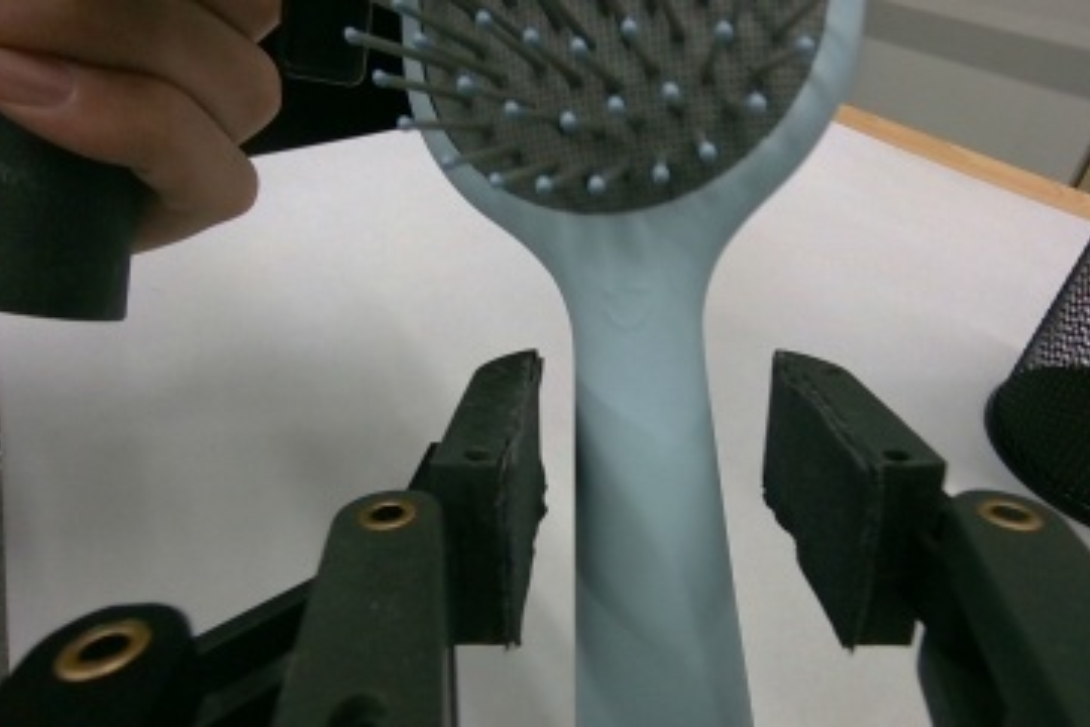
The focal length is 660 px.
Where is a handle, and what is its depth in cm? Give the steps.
Position in the image: (59, 201)
Endpoints: (39, 313), (62, 151)
Span in the image = √((62 − 39)² + (313 − 151)²) = 164 px
Actual span ≈ 3.0 cm
Depth = focal length × actual span / span in the image = 660 × 3.0 / 164 = 12.1 cm
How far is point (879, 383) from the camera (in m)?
0.26
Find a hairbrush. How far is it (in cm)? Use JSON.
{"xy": [619, 116], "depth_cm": 9.8}
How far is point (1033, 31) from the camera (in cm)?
120.7
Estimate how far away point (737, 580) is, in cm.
19.2
